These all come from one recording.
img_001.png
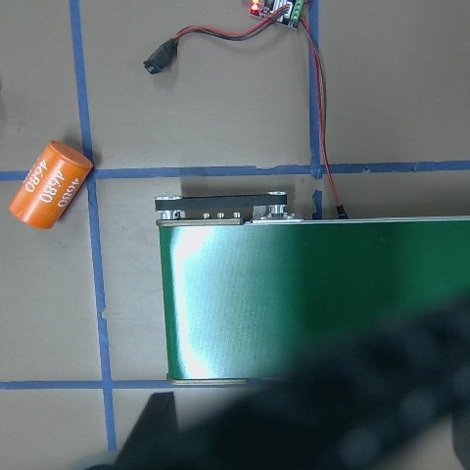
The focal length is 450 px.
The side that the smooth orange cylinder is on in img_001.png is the left.
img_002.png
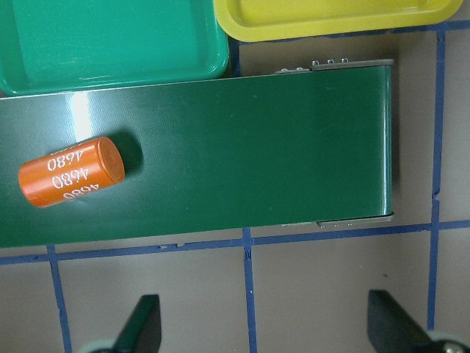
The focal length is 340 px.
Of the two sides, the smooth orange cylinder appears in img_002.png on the left.
